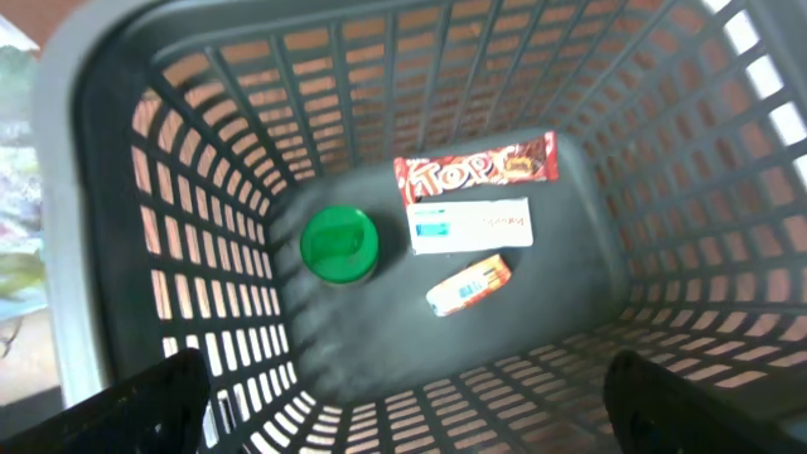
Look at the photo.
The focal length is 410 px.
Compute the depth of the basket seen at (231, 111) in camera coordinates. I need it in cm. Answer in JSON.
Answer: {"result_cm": 29}
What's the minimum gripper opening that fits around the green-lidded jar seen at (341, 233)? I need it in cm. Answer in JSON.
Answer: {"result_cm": 6}
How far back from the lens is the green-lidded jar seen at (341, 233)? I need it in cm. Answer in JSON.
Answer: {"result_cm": 35}
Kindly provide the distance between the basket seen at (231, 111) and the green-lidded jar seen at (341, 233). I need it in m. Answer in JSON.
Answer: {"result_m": 0.13}
